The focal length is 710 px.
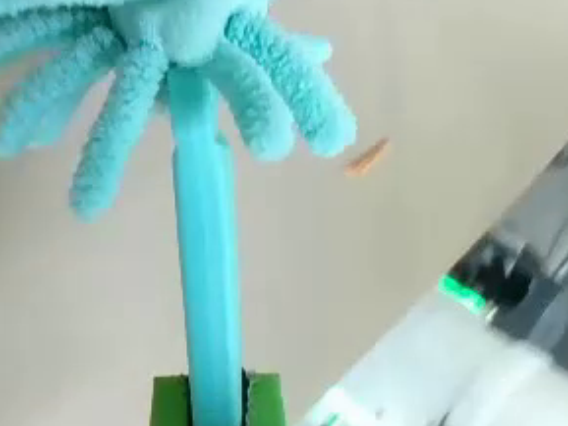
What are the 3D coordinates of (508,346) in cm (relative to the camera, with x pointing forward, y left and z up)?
(50.6, -16.7, -9.7)

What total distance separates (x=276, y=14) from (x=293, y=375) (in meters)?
0.181

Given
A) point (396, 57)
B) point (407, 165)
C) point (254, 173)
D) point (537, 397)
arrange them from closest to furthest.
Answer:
point (254, 173), point (396, 57), point (407, 165), point (537, 397)

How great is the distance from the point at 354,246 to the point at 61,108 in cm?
23.1

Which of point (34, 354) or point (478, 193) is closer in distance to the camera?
point (34, 354)

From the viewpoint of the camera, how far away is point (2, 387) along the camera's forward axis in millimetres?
230

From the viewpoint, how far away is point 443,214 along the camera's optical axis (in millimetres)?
385

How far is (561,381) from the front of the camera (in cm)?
47.3

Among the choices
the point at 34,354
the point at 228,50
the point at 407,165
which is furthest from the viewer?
the point at 407,165

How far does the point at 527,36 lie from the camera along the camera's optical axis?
14.79 inches

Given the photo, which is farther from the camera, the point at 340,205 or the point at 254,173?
the point at 340,205

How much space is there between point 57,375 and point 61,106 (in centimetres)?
15.1

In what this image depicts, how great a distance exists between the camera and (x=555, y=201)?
272.5 cm

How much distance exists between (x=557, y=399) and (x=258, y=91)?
0.423m

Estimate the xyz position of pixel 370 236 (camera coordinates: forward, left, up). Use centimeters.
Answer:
(34.5, -4.2, -1.1)

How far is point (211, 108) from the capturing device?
0.387 feet

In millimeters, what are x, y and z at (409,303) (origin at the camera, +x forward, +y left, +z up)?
(399, -72, -51)

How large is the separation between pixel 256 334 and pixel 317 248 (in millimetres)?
47

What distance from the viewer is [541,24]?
384 millimetres

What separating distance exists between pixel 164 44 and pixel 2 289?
13.6cm

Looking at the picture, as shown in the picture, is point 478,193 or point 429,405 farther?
point 429,405

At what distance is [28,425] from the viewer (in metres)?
0.244

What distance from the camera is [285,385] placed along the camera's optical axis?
0.347m
